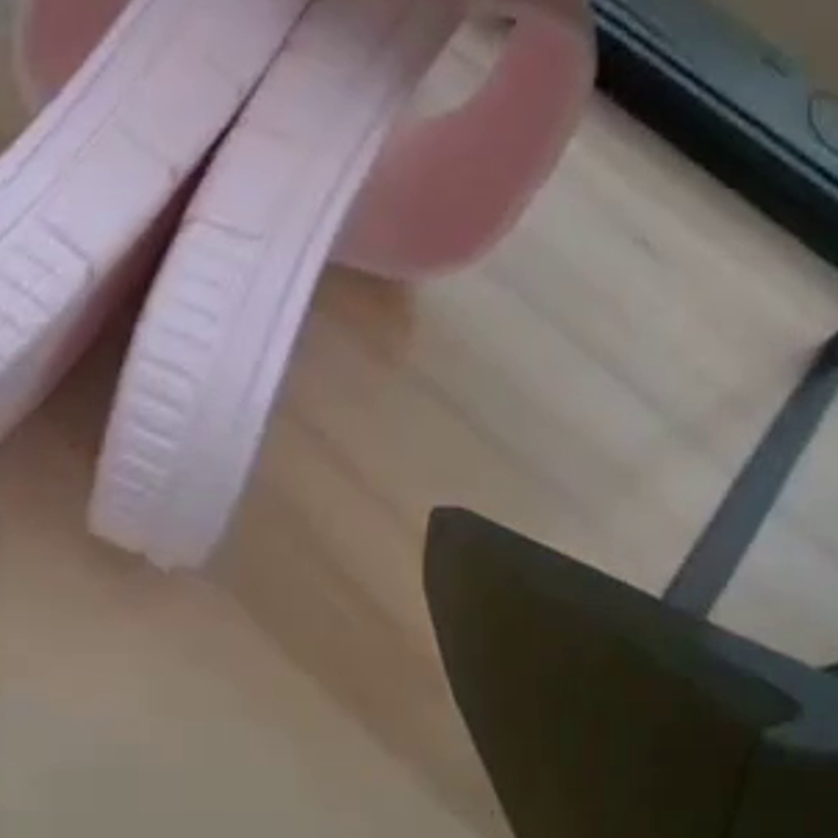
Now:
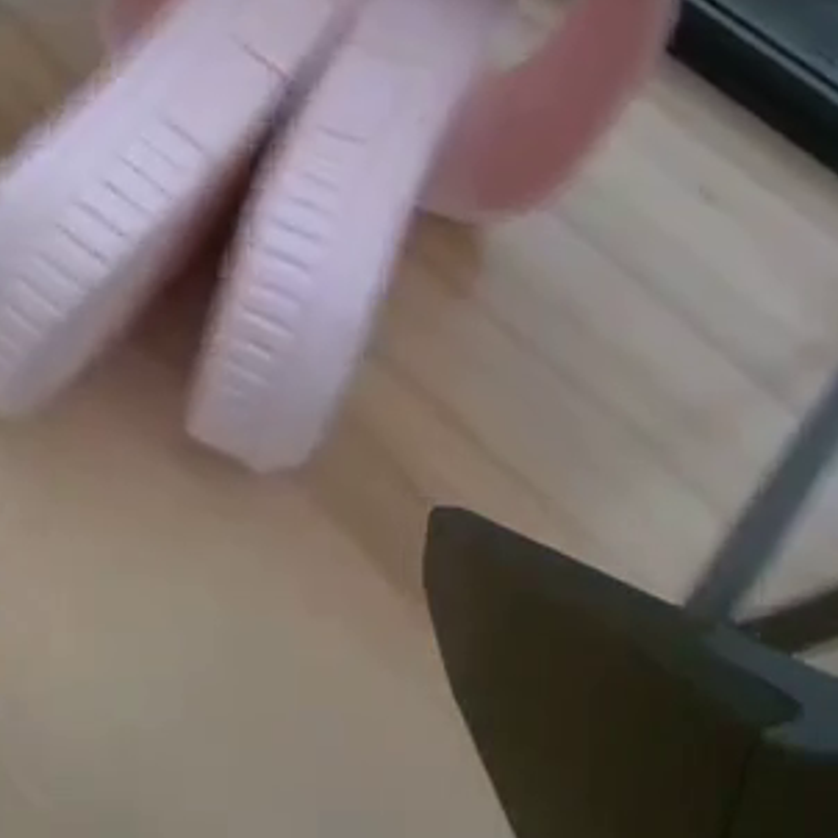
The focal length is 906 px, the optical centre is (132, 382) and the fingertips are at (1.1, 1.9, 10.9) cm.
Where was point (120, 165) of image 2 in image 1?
out of view
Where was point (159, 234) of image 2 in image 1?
[35, 350]
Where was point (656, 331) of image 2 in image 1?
[587, 389]
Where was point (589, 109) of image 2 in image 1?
[511, 172]
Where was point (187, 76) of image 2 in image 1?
[72, 176]
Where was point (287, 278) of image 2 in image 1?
[177, 389]
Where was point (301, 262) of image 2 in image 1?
[192, 366]
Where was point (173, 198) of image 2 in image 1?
[51, 312]
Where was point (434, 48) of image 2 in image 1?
[337, 130]
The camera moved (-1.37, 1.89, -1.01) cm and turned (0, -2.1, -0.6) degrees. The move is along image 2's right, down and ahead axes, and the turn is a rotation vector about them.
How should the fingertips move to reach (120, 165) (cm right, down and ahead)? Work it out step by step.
Match in image 1: out of view, so can't triangulate
Depth: about 14.6 cm
Right of the camera = (x - centre x) * depth / focal length = (120 - 132) * 14.6 / 906 = -0.2 cm
Down from the camera = (y - centre y) * depth / focal length = (165 - 382) * 14.6 / 906 = -3.5 cm
From the fingertips = (right, down, depth) - fingertips = (-0.2, -3.5, 14.6) - (1.1, 1.9, 10.9) = (-1.3, -5.4, 3.7) cm
Between the fingers? no
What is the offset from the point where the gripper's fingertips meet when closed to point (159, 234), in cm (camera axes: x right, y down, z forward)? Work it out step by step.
Match in image 1: (35, 350)
Lens distortion: small
Without the rotation = (35, 350) rotated by (0, 2.1, 0.6) degrees = (69, 349)
Shift in y = 349 - 234 = 115 px
Pixels from centre = 349 - 382 = -33 px
Depth = (focal length * move down - pixels from centre * move ahead) / shift = (906 * 1.89 - (-33) * (-1.01)) / 115 = (1712.34 - 33.33) / 115 = 1679.01 / 115 = 14.6 cm
Right of the camera = (x - centre x) * depth / focal length = (159 - 132) * 14.6 / 906 = 0.4 cm
Down from the camera = (y - centre y) * depth / focal length = (234 - 382) * 14.6 / 906 = -2.4 cm
From the fingertips = (right, down, depth) - fingertips = (0.4, -2.4, 14.6) - (1.1, 1.9, 10.9) = (-0.7, -4.3, 3.7) cm
Between the fingers? no
